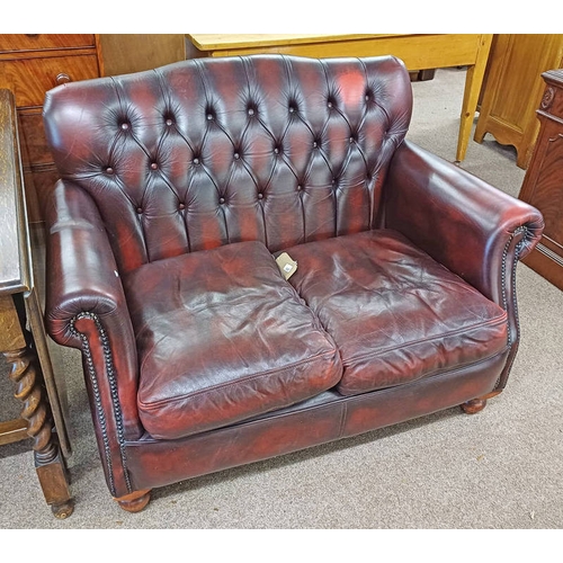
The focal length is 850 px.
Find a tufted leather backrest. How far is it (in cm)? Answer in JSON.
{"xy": [230, 150], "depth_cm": 243.3}
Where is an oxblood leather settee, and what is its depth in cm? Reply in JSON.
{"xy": [223, 285], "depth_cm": 229.4}
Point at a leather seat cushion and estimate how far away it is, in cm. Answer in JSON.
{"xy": [393, 309], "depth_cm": 224.8}
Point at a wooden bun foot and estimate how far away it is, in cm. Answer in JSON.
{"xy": [134, 500], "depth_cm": 217.4}
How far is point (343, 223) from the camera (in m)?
2.632
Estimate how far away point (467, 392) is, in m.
2.367
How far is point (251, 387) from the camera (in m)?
2.057
